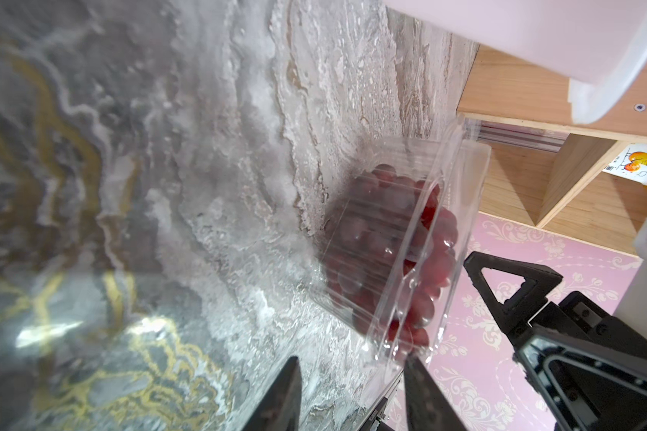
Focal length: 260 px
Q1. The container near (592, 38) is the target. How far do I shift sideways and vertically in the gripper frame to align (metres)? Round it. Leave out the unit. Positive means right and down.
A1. +0.07, -0.10

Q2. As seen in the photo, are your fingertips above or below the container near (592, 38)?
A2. below

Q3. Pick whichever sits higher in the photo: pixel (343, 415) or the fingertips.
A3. the fingertips

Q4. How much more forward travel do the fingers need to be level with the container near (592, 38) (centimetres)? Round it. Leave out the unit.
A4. 3

